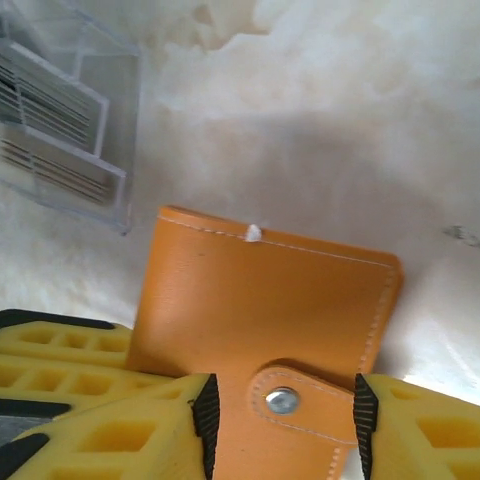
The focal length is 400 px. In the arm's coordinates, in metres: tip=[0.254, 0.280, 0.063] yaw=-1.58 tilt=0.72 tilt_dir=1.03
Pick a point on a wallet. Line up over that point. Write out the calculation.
Wallet: pixel (281, 314)
Where the gripper would land: (345, 355)
Error right in the image ≈ -0.016 m
Error up in the image ≈ 0.012 m
Image right, in the arm's axes = (cos(yaw), sin(yaw)) = (cos(-1.58), sin(-1.58)) = (-0.009, -1.000)
Image up, in the arm's axes = (-sin(yaw), cos(yaw)) = (1.000, -0.009)
Move = error right × image right + error up × image up = -0.016 × (-0.009, -1.000) + 0.012 × (1.000, -0.009) = (0.012, 0.016) m
Target = tip + move = (0.254, 0.280) + (0.012, 0.016) = (0.266, 0.296) m
Distance to move = √(0.012² + 0.016²) = 0.02000 m
Lined up before the move (within 0.02 m)? 0.02000 ≥ 0.02, so no
